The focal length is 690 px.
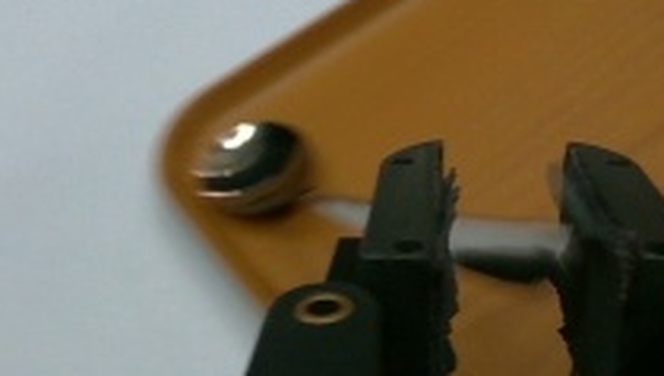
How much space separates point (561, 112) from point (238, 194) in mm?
106

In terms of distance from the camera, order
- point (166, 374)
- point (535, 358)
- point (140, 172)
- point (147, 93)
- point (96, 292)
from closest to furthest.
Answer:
1. point (535, 358)
2. point (166, 374)
3. point (96, 292)
4. point (140, 172)
5. point (147, 93)

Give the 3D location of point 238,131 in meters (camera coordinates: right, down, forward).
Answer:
(-0.029, -0.018, 0.227)

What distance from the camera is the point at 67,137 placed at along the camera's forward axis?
274 mm

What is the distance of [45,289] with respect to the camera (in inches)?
9.03

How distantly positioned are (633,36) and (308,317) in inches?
7.99

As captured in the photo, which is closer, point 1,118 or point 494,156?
point 494,156

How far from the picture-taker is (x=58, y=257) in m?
0.236

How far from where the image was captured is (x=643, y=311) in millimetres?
74

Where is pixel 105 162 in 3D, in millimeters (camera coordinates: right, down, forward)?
(-79, -9, 259)

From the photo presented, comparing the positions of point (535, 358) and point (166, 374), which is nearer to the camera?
point (535, 358)

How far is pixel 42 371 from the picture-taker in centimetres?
21.0

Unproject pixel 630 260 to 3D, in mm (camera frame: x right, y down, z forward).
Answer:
(34, 8, 74)

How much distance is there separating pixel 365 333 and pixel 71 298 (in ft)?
0.576

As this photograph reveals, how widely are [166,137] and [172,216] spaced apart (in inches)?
1.12

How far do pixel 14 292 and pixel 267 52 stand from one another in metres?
0.115

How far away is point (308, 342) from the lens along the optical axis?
70mm

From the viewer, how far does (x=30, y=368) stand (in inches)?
8.34

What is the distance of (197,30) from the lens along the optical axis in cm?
29.8

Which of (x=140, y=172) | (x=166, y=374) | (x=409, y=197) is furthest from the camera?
(x=140, y=172)

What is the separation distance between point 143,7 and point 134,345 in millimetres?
171

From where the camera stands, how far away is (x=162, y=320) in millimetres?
210
